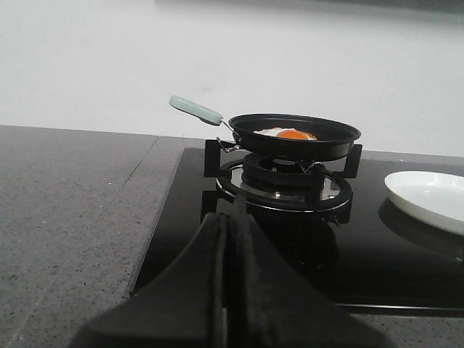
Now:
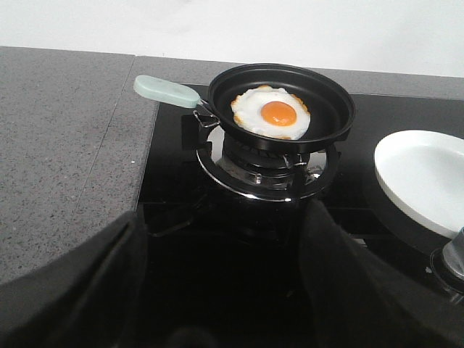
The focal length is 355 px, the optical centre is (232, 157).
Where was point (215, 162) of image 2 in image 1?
[235, 185]
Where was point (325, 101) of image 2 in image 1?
[332, 137]
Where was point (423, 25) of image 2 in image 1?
[409, 109]
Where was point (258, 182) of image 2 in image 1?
[277, 196]
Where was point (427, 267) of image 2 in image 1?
[457, 259]
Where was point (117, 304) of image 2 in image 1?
on the gripper
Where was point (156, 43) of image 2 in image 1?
[178, 125]
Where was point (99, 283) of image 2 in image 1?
on the gripper
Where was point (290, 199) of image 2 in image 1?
[309, 211]
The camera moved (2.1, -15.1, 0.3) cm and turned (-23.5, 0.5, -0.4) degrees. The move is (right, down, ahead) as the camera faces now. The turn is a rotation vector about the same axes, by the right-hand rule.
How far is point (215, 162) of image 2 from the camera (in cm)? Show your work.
Same point in image 1: (235, 185)
Lens distortion: small
Corrected for the turn = (235, 185) rotated by (23.5, -0.5, 0.4) degrees = (232, 35)
Disparity in y = 35 − 162 = -127 px
Pixels from centre = 35 − 157 = -122 px
Depth = (focal length × move down − pixels from centre × move ahead) / disparity = (355 × (-15.1) − (-122) × 0.3) / (-127) = (-5360.5 − (-36.6)) / (-127) = -5323.9 / (-127) = 41.9 cm
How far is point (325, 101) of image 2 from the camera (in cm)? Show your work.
Same point in image 1: (332, 137)
Lens distortion: small
Corrected for the turn = (332, 137) rotated by (23.5, -0.5, 0.4) degrees = (341, -21)
Disparity in y = -21 − 101 = -122 px
Pixels from centre = -21 − 157 = -178 px
Depth = (focal length × move down − pixels from centre × move ahead) / disparity = (355 × (-15.1) − (-178) × 0.3) / (-122) = (-5360.5 − (-53.4)) / (-122) = -5307.1 / (-122) = 43.5 cm
